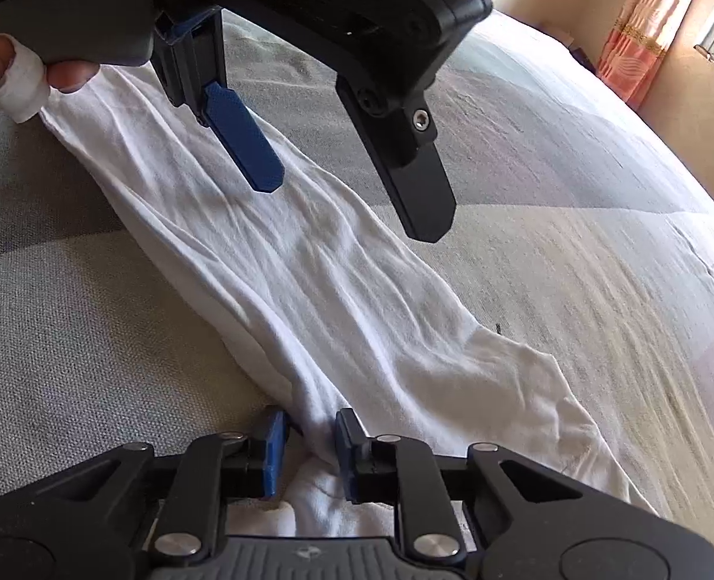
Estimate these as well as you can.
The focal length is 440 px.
Q: closer to camera: pixel (466, 59) or pixel (361, 105)?
A: pixel (361, 105)
Q: Is pixel (486, 198) or pixel (417, 547) the nearer one?
A: pixel (417, 547)
Q: depth of pixel (484, 12)
Answer in centimetres.
A: 6.3 cm
Q: Please give distance of pixel (466, 59) from pixel (486, 198). Answer in centimetres.
A: 34.0 cm
Q: Along the viewing direction, how far away is pixel (2, 53)? Answer in centimetres.
A: 6.9 cm
Q: From pixel (361, 105), how far is pixel (173, 515)? Answer in centimetres.
A: 9.2 cm
Q: I want to know how far pixel (173, 515) is from the camera. Answer in centimetres.
A: 6.0 cm
